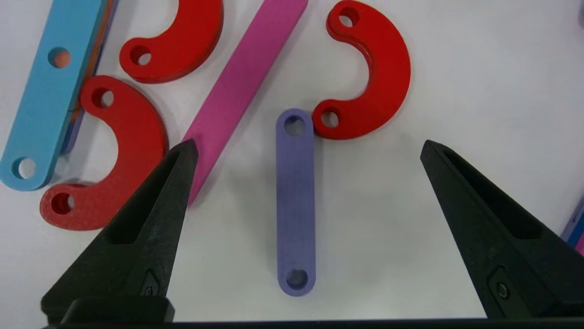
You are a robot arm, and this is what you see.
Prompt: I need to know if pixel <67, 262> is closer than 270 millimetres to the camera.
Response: Yes

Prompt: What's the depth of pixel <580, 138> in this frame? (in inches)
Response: 6.1

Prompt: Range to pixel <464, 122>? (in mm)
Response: 151

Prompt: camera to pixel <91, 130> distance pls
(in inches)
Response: 5.4

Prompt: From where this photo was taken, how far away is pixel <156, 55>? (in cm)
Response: 13.5

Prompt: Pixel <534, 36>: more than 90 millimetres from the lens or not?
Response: Yes

